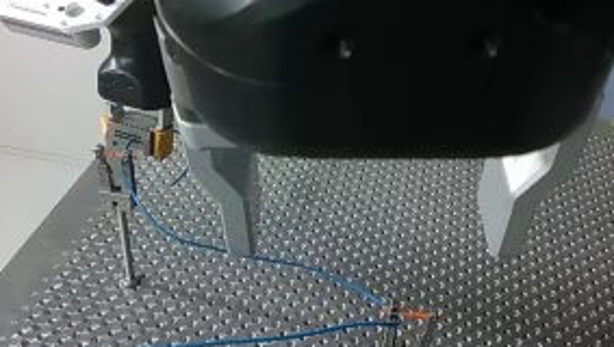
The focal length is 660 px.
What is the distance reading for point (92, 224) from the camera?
0.761 m

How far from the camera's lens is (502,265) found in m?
0.749

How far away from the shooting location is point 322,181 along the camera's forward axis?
0.858 m

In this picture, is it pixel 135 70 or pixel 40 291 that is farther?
pixel 40 291

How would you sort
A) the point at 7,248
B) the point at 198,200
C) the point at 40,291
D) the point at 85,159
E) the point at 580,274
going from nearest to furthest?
the point at 40,291
the point at 580,274
the point at 198,200
the point at 7,248
the point at 85,159

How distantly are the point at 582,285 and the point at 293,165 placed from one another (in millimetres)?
383

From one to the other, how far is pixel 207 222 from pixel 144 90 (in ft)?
0.845

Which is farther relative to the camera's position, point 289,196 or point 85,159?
point 85,159

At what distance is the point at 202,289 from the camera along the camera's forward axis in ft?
2.259

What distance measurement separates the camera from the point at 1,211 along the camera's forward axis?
1815 millimetres

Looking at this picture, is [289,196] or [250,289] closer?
[250,289]

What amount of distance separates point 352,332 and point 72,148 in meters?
1.515

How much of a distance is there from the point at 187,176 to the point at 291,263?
21.6 centimetres

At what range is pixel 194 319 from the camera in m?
0.655

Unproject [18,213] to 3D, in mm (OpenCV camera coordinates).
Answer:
(-784, 110, 1815)

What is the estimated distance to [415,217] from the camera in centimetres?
80.7

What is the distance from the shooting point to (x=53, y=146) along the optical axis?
1.965 m

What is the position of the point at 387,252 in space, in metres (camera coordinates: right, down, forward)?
(0.092, 0.091, 0.753)

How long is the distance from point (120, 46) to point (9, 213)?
4.725ft

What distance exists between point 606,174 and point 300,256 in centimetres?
46.9

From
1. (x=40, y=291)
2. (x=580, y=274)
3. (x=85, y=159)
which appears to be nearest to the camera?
(x=40, y=291)

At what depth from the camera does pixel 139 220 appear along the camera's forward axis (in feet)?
2.531

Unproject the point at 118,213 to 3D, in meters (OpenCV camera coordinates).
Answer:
(-0.180, 0.039, 0.633)
